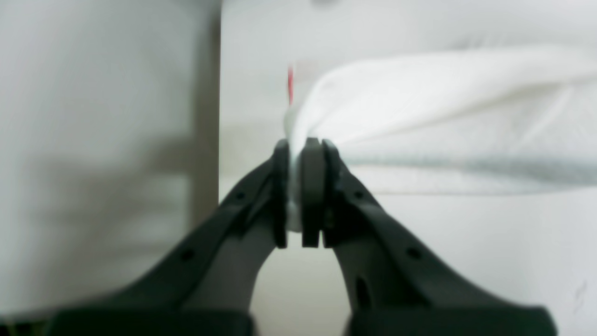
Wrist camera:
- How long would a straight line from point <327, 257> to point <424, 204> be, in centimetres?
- Roughly 14.1 cm.
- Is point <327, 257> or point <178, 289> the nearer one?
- Point <178, 289>.
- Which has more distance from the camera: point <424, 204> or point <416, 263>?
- Point <424, 204>.
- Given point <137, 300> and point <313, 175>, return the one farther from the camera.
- Point <313, 175>.
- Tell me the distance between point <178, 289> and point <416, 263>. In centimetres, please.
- Roughly 5.3 cm.
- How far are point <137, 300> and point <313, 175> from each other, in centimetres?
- Roughly 6.2 cm.
